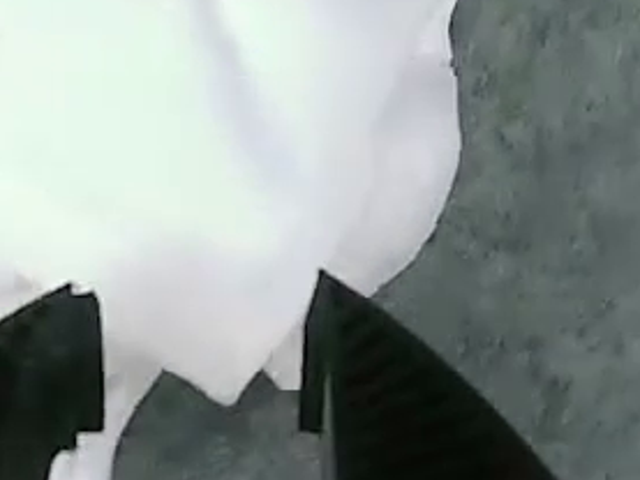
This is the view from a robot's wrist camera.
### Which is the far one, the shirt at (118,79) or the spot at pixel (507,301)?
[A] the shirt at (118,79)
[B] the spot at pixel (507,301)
B

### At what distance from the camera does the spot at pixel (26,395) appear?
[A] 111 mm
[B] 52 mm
A

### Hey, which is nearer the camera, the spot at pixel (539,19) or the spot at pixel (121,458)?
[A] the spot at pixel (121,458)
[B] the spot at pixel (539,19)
A

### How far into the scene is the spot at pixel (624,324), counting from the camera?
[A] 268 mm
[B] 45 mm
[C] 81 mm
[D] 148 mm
A

